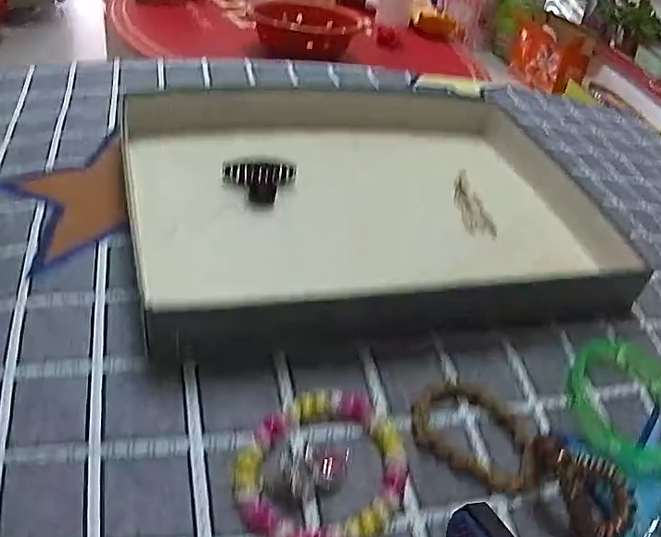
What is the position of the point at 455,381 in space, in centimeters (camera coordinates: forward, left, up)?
(25.2, -5.8, -4.9)

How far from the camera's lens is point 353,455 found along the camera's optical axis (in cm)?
21.8

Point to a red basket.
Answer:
(308, 29)

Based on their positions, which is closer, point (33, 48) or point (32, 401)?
point (32, 401)

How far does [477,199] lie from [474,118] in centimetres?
11.0

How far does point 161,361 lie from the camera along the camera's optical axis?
0.762ft

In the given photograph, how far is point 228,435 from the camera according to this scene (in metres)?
0.214

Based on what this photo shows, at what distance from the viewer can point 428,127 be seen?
0.446 metres

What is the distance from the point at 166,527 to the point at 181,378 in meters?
0.068

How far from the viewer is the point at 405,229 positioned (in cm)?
33.5

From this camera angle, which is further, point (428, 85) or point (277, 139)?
point (428, 85)

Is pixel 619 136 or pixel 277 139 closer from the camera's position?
pixel 277 139

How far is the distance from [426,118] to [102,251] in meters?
0.276

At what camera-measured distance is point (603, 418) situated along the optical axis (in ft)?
0.837

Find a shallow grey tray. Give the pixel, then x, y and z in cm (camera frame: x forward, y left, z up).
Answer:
(387, 316), at (25.5, -2.5, -2.1)

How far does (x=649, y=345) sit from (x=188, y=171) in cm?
30.3

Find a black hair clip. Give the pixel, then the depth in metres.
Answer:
(259, 177), 0.327 metres

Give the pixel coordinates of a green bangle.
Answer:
(625,390)

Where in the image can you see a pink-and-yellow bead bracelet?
[322, 473]

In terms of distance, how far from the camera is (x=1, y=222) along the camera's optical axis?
0.946 ft

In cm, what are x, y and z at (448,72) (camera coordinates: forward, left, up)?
(94.8, -21.5, 34.1)

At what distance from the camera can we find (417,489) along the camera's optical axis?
8.33 inches
